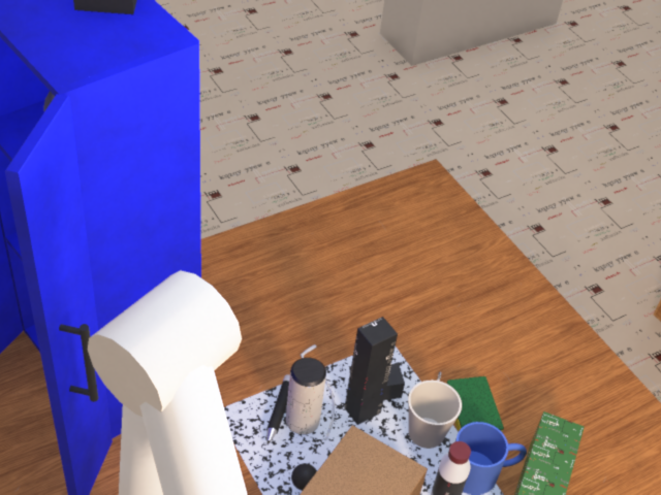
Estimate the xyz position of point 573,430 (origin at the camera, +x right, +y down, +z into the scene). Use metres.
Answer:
(0.362, 0.273, 1.521)

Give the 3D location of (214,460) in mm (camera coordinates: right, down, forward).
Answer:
(-101, 186, 897)

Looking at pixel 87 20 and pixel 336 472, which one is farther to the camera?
pixel 336 472

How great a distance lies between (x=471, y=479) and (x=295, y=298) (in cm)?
45.3

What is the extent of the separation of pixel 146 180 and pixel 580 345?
0.86 m

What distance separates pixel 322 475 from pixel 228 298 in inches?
16.45

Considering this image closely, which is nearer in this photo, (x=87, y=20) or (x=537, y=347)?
(x=87, y=20)

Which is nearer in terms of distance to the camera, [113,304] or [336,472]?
[113,304]

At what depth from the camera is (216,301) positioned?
926 millimetres

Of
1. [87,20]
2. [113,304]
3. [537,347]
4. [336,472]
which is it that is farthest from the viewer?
[537,347]

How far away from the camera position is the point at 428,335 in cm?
173.6

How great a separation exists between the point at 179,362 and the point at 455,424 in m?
0.81

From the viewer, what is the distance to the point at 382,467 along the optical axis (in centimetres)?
146.9

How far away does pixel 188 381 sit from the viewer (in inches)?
35.55

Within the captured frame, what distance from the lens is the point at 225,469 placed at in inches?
35.55

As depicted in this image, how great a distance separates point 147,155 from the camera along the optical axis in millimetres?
1207

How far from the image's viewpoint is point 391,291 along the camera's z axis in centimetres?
179.8

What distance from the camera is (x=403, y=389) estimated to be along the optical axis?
1625mm

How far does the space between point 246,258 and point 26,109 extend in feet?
1.82

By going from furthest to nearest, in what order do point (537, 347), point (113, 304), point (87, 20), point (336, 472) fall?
point (537, 347) → point (336, 472) → point (113, 304) → point (87, 20)

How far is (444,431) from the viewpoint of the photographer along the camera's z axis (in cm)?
154.1

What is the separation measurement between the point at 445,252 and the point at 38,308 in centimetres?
91.7

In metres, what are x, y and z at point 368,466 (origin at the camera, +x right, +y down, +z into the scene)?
(0.054, 0.314, 1.468)
